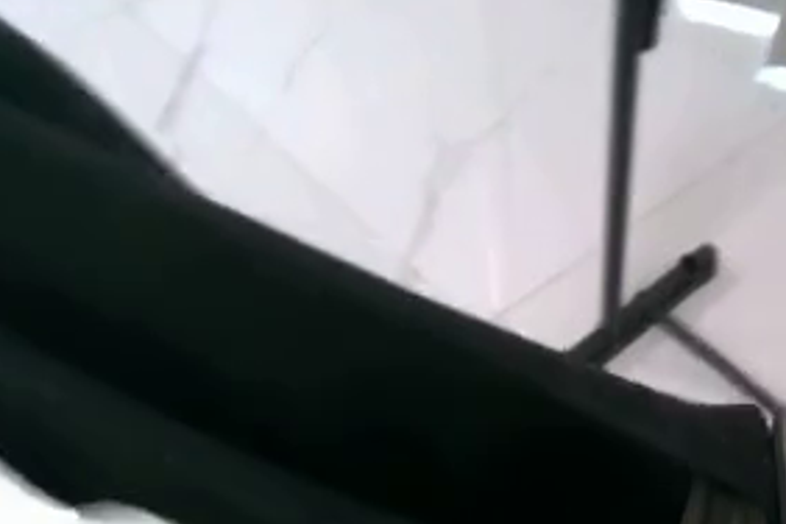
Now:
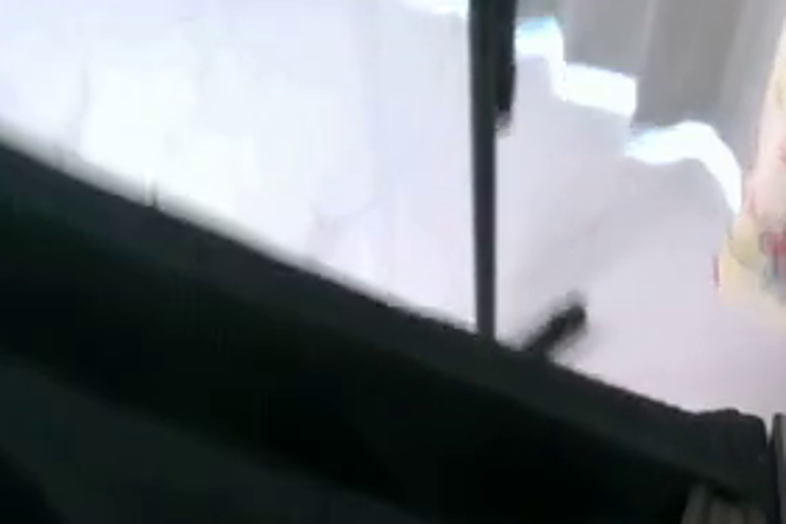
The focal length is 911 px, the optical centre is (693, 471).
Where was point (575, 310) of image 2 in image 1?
[706, 250]
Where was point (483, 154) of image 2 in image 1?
[623, 64]
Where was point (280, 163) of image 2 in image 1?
[403, 84]
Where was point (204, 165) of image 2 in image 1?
[327, 86]
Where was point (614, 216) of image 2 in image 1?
[751, 147]
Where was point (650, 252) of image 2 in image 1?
out of view
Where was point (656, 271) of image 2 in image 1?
out of view
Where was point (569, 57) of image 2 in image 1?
out of view
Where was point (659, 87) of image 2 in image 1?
out of view
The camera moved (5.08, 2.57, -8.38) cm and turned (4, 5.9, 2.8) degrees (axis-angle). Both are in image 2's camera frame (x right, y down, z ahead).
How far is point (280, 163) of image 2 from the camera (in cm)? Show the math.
Match in image 1: (403, 84)
Lens distortion: small
With the camera's turn undone = (403, 84) rotated by (-4, -5.9, -2.8) degrees = (288, 160)
Parallax in x = 288 - 280 = 8 px, too small to triangulate
Estimated depth: about 138.3 cm
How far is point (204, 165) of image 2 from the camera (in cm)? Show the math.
Match in image 1: (327, 86)
Lens distortion: small
With the camera's turn undone = (327, 86) rotated by (-4, -5.9, -2.8) degrees = (207, 163)
Parallax in x = 207 - 204 = 3 px, too small to triangulate
Estimated depth: about 135.6 cm
